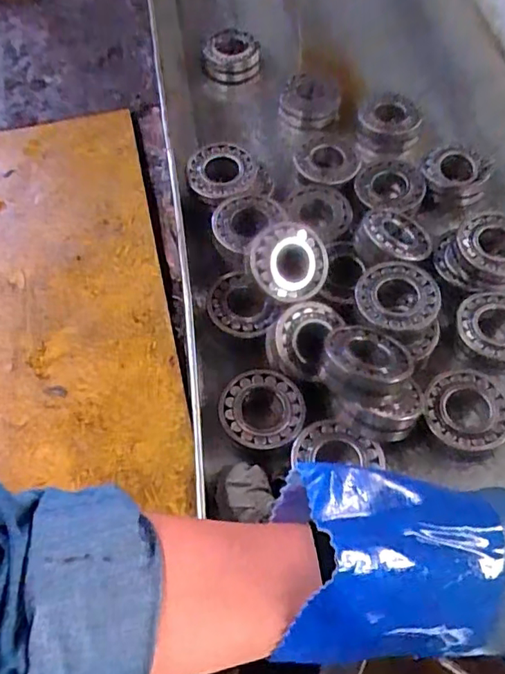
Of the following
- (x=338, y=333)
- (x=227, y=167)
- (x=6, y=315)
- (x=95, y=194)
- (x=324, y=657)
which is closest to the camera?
(x=324, y=657)

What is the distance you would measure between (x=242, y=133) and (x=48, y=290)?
1.692 feet

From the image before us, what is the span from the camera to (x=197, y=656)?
0.273 meters

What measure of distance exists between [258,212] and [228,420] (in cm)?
36.1

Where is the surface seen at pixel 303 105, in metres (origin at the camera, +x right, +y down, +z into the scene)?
(0.103, -0.470, 1.089)

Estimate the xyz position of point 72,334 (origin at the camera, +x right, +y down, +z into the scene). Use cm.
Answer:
(-33.5, -0.4, 99.5)

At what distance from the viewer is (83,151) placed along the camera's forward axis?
4.478 feet

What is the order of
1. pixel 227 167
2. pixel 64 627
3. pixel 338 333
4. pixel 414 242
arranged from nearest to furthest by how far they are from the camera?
1. pixel 64 627
2. pixel 338 333
3. pixel 414 242
4. pixel 227 167

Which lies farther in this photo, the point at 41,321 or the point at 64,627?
the point at 41,321

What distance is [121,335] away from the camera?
993mm

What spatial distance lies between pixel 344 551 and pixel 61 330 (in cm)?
86.4

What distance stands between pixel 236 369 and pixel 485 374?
13.82 inches

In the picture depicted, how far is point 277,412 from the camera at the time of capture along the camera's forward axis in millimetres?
734

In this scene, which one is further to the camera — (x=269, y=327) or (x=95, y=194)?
(x=95, y=194)

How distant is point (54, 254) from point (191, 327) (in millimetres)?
575

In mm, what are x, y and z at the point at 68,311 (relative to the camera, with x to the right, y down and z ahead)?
(-360, -51, 1049)

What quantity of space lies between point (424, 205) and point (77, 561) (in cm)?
78.6

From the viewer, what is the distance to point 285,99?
104.1cm

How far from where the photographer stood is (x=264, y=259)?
0.754 meters

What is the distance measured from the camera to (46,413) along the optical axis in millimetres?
922

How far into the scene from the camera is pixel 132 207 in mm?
1243

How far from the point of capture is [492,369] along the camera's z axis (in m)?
0.753

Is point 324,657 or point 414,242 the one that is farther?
point 414,242
